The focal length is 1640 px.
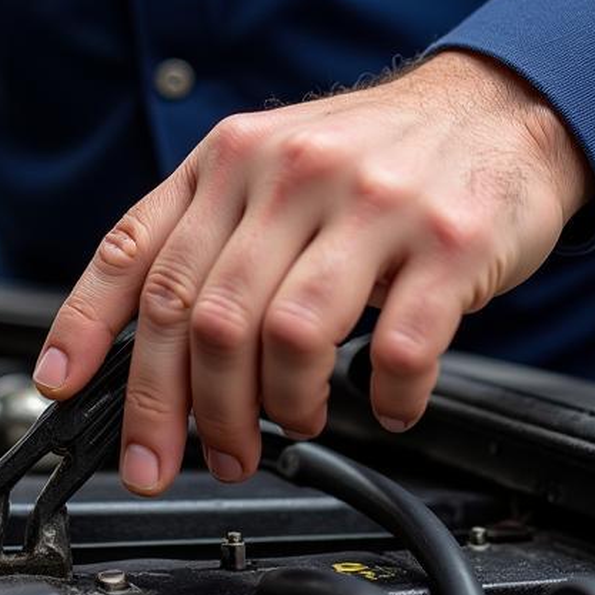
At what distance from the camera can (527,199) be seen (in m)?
0.62

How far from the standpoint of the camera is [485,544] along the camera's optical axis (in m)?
0.66

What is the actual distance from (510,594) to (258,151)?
7.0 inches

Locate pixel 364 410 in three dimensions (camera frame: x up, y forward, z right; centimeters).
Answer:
(-5, 78, 3)

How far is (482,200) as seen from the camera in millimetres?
591

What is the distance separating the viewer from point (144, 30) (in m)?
0.98

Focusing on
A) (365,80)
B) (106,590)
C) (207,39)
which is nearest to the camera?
(106,590)

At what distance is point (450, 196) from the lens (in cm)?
58

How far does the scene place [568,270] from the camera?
97cm

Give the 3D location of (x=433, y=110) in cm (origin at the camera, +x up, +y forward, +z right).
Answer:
(7, 62, 5)

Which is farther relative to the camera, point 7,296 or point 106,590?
point 7,296

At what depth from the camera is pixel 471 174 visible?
0.60m

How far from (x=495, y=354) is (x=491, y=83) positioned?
0.36m

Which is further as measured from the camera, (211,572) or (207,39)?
(207,39)

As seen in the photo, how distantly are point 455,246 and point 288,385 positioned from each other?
0.25ft

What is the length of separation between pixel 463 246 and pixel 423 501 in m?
0.13

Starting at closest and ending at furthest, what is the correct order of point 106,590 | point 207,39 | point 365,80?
point 106,590 → point 365,80 → point 207,39

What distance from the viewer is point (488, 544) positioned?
0.67m

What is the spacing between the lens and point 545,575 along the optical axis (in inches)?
23.7

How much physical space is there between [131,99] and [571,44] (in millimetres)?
411

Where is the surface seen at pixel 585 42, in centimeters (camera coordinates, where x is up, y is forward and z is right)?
(10, 67, 11)

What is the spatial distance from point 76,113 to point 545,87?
465mm
